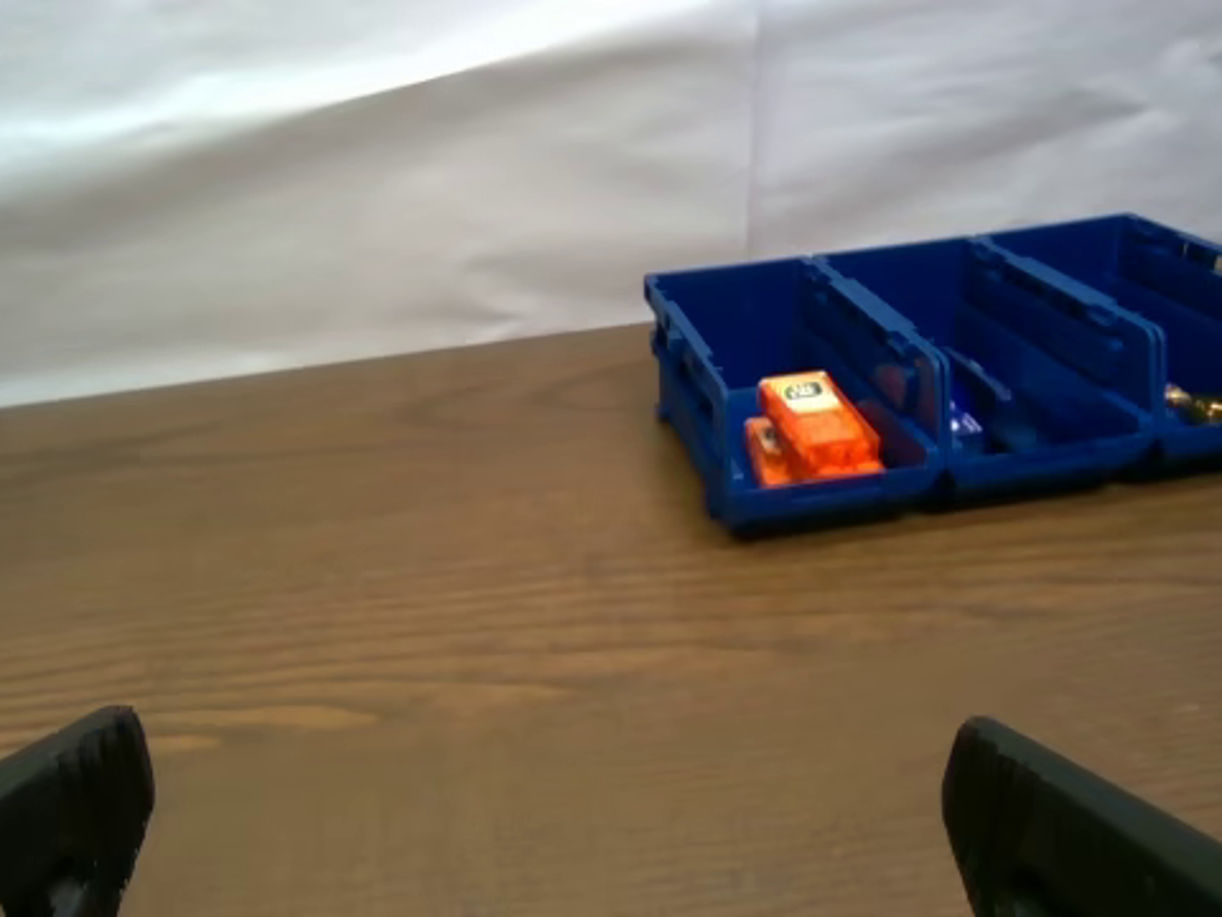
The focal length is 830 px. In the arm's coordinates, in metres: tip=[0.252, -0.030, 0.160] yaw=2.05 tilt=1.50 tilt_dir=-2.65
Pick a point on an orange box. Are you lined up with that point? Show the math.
Orange box: at (833, 444)
Spot straight below the gripper: below the image
Error right in the image: about 0.113 m
Error up in the image: about 0.275 m
Image right, in the arm's axes = (cos(yaw), sin(yaw)) = (cos(2.05), sin(2.05)) = (-0.461, 0.887)
Image up, in the arm's axes = (-sin(yaw), cos(yaw)) = (-0.887, -0.461)
Move = error right * image right + error up * image up = 0.113 * (-0.461, 0.887) + 0.275 * (-0.887, -0.461) = (-0.296, -0.027) m
Goal = tip + move = (0.252, -0.030) + (-0.296, -0.027) = (-0.044, -0.057) m
Length of the move = sqrt((-0.296)^2 + (-0.027)^2) = 0.297 m
Lined up (within 0.02 m)? 0.297 >= 0.02, so no
